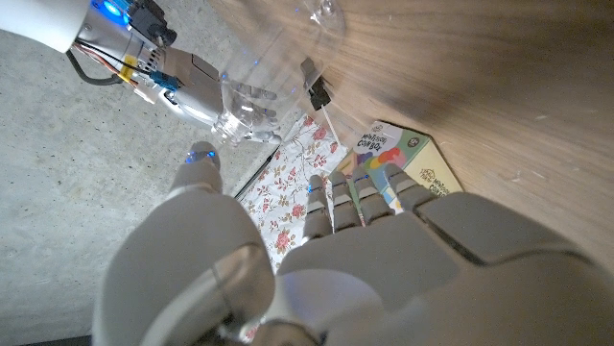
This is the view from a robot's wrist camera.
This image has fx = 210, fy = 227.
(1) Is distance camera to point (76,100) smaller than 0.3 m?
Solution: No
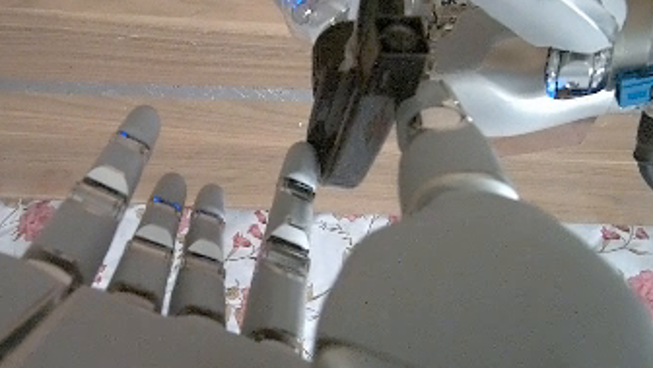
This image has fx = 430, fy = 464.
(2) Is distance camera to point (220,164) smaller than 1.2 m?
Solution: Yes
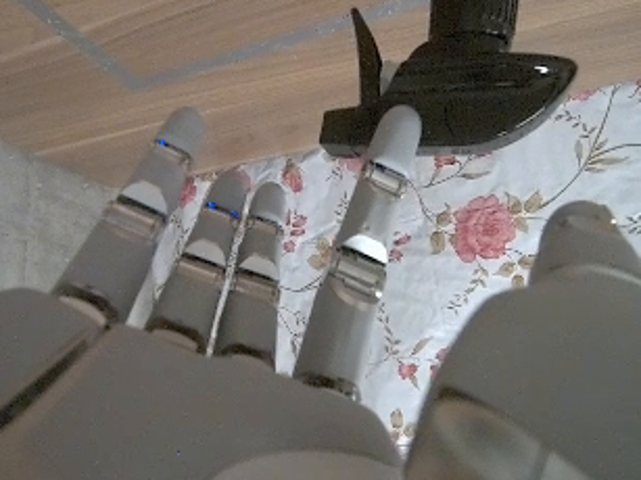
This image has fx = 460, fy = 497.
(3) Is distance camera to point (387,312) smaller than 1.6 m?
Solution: Yes
